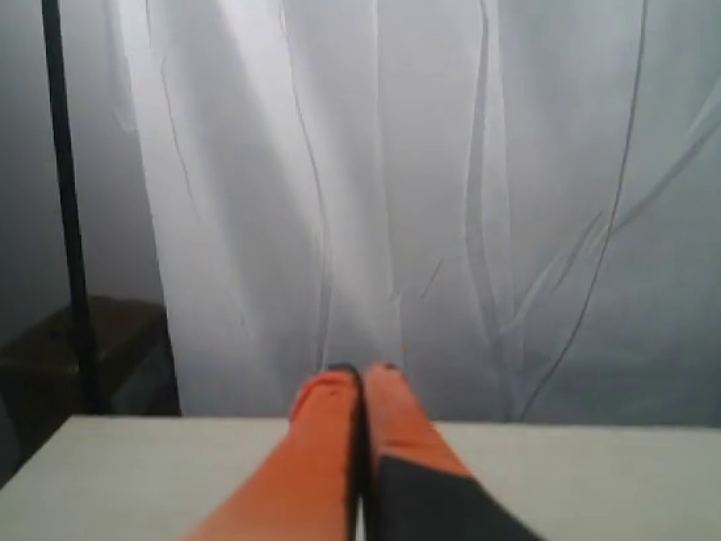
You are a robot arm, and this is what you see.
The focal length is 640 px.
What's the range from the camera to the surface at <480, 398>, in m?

Approx. 0.889 m.

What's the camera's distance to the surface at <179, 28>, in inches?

Approx. 29.2 in.

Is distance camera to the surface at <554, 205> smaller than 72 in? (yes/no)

Yes.

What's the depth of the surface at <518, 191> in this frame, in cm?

Approx. 78.1 cm.

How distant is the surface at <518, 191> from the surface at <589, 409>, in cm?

Approx. 31.7 cm.

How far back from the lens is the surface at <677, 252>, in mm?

Approx. 784 mm.

